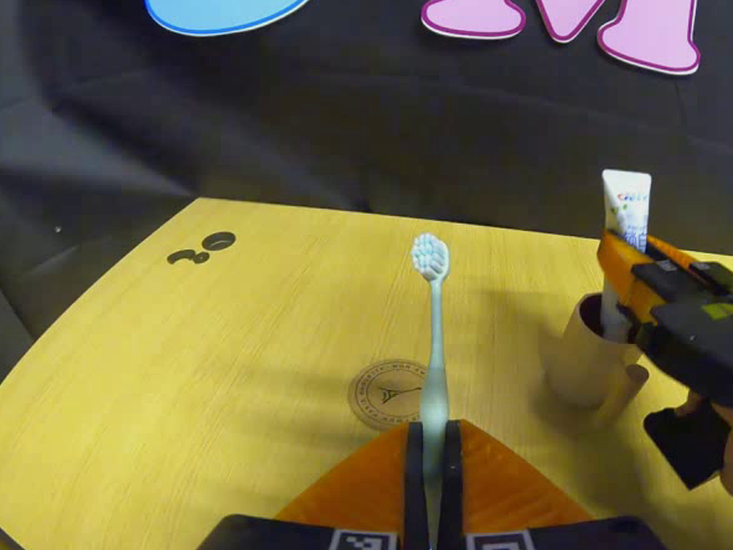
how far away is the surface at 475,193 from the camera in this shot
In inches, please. 21.5 in
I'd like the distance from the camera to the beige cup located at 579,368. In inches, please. 11.2 in
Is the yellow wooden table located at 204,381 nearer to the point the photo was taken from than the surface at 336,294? yes
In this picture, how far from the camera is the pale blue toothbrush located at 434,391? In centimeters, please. 14.5 cm
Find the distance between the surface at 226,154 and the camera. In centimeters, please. 56.4 cm
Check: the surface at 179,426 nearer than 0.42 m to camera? yes
